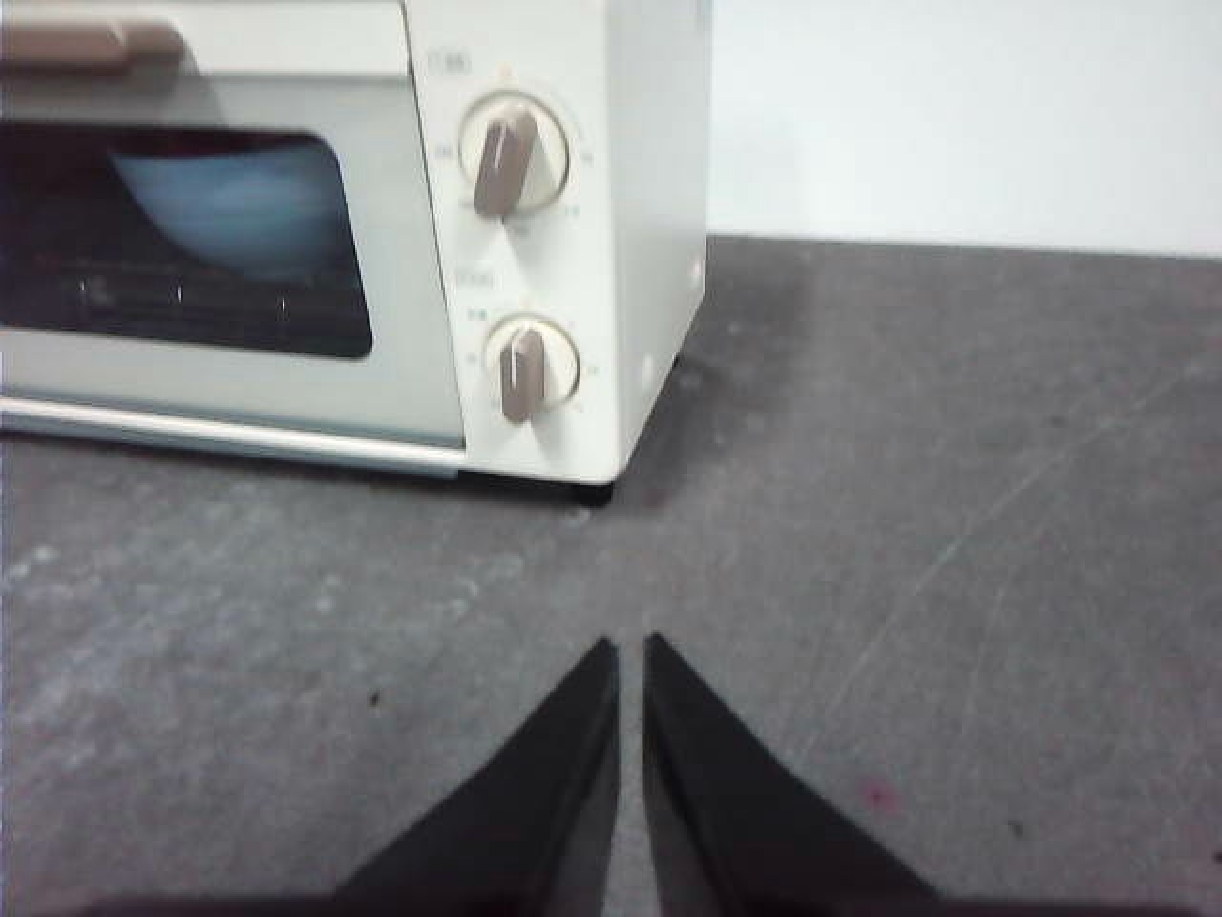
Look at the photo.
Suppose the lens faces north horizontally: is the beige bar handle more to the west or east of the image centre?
west
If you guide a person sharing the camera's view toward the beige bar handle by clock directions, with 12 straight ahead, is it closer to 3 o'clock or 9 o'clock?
9 o'clock
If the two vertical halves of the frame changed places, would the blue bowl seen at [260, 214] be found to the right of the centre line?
yes
